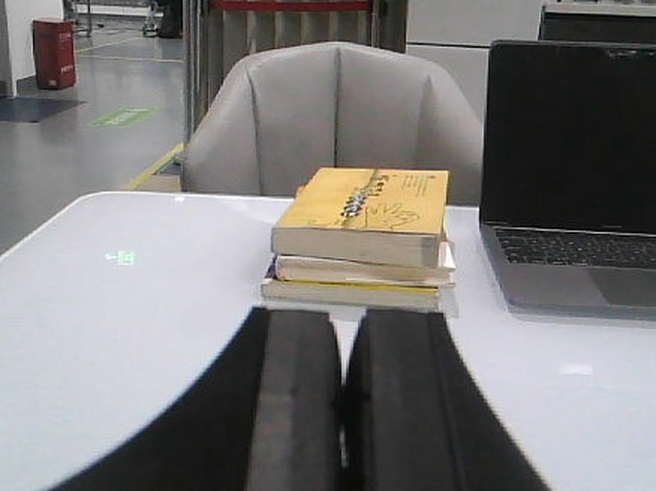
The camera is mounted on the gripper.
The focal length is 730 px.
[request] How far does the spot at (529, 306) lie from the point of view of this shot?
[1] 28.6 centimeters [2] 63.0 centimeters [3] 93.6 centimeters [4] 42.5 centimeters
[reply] [2] 63.0 centimeters
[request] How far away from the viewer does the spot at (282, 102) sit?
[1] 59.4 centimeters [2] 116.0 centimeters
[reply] [2] 116.0 centimeters
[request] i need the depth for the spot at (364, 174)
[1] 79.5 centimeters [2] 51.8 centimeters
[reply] [1] 79.5 centimeters
